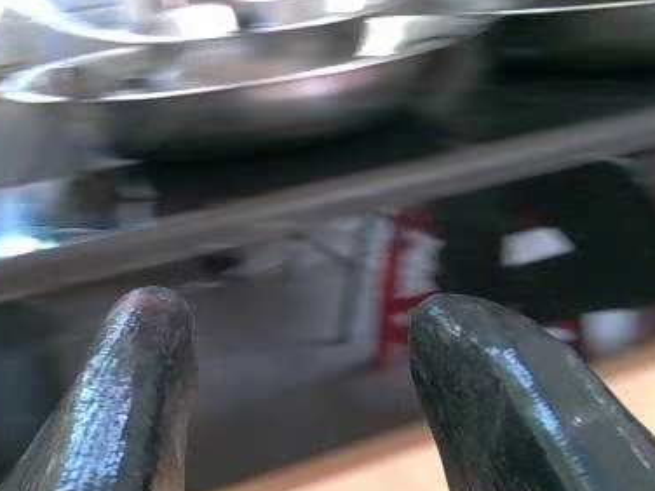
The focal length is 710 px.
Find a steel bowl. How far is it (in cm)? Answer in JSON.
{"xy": [197, 105], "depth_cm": 23.8}
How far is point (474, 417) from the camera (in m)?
0.08
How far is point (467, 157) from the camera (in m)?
0.24
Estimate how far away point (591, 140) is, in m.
0.25
